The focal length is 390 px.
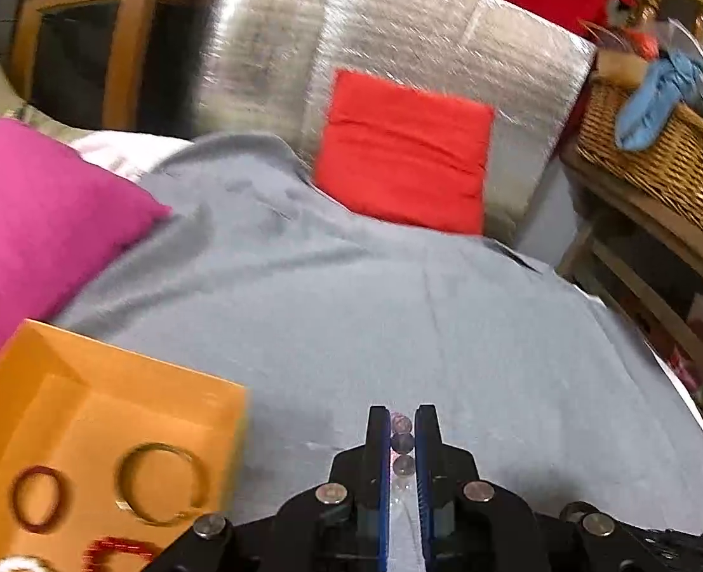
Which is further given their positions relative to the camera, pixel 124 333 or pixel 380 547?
pixel 124 333

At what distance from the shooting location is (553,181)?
103.9cm

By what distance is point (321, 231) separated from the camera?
58.9cm

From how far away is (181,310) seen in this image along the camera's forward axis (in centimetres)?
38.2

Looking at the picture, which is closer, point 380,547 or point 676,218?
point 380,547

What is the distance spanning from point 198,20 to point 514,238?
1.126 m

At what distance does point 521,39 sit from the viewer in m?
0.786

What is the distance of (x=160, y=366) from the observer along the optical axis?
0.793ft

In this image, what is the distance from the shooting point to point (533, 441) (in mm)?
329

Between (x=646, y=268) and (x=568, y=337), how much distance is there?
2.214ft

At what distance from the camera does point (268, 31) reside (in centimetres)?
80.9

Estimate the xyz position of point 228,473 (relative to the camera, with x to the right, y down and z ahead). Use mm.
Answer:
(-75, 109, 204)

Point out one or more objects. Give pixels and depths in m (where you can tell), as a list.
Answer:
- gold bangle [162,485]
- red bead bracelet [114,567]
- dark red ring-shaped bracelet [38,497]
- orange tray [79,389]: 0.262 m

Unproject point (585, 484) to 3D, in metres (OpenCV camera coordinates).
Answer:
(0.225, 0.192, 0.292)

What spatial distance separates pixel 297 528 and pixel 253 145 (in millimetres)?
659

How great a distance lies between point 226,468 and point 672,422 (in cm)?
58.9

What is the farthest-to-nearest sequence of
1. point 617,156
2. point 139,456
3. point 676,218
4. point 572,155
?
point 572,155, point 617,156, point 676,218, point 139,456

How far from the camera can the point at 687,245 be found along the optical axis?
20.52 inches
